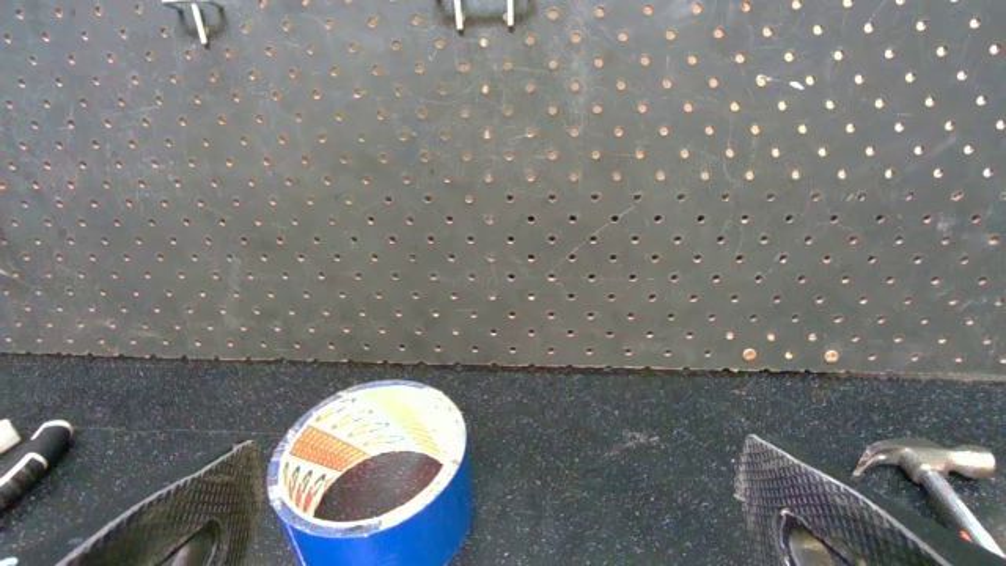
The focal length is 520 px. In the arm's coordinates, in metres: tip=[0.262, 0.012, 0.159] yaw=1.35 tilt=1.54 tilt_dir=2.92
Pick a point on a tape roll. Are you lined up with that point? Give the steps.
Tape roll: pixel (373, 470)
Where the gripper would land, going straight down: below the image
Offset right in the image: about -0.081 m
Offset up in the image: about 0.126 m
Image right, in the arm's axes = (cos(yaw), sin(yaw)) = (cos(1.35), sin(1.35)) = (0.219, 0.976)
Image up, in the arm's axes = (-sin(yaw), cos(yaw)) = (-0.976, 0.219)
Move = offset right * image right + offset up * image up = -0.081 * (0.219, 0.976) + 0.126 * (-0.976, 0.219) = (-0.141, -0.051) m
Target = tip + move = (0.262, 0.012) + (-0.141, -0.051) = (0.121, -0.039) m
Distance to move = sqrt((-0.141)^2 + (-0.051)^2) = 0.150 m
Lined up (within 0.02 m)? 0.150 >= 0.02, so no
